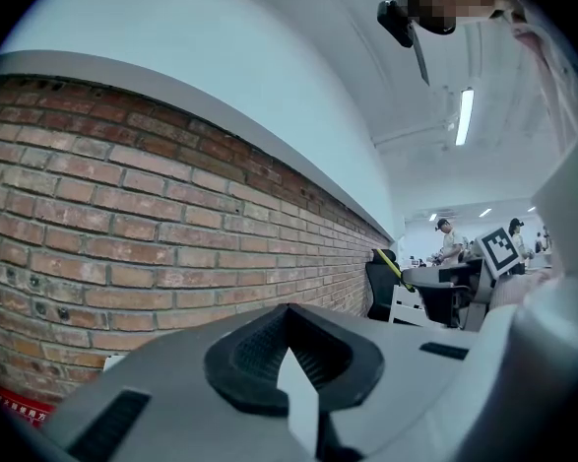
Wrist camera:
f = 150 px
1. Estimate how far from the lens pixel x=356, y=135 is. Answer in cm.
Close to 121.6 cm.
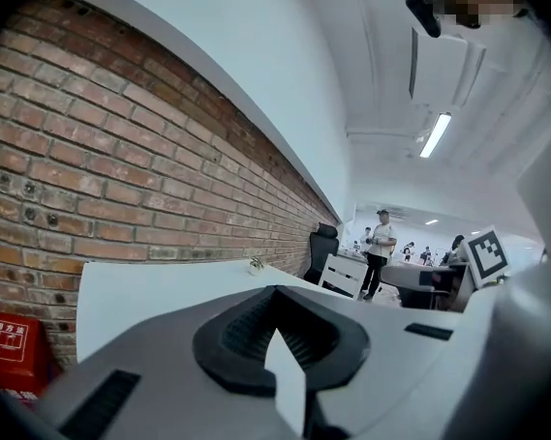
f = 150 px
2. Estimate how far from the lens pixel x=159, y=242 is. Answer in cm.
Close to 41.6 cm.
